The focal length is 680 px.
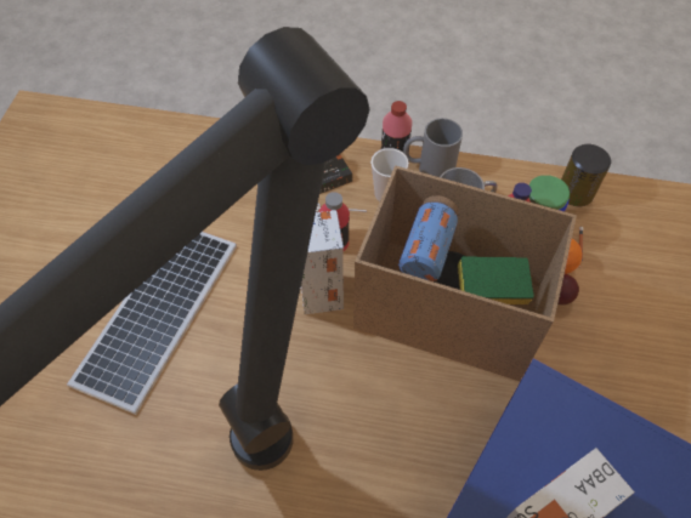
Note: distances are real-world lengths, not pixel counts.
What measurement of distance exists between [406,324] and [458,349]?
99 millimetres

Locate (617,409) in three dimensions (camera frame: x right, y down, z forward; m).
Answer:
(0.376, 0.208, 0.933)

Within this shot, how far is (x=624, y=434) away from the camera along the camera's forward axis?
2.998ft

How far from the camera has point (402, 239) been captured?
50.21 inches

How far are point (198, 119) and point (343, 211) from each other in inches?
18.37

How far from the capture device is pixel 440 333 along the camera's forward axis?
1.106 metres

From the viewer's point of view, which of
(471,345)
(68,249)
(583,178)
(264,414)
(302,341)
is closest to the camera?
(68,249)

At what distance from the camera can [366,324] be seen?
3.849 ft

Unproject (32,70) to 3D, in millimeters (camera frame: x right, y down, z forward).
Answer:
(-1193, -717, 2615)

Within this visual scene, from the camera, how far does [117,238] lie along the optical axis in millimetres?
501

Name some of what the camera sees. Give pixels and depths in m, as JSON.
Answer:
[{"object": "box", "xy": [567, 506], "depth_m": 0.791}, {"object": "mug", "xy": [435, 153], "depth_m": 1.309}, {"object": "keyboard", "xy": [151, 325], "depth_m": 1.186}]

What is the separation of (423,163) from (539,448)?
0.646 metres

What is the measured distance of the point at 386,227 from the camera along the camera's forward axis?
1200 mm

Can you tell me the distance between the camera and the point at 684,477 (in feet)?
2.897

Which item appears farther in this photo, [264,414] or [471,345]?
[471,345]

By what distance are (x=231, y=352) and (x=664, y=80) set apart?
7.170 ft

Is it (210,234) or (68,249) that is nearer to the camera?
(68,249)

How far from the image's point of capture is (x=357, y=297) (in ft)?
3.628
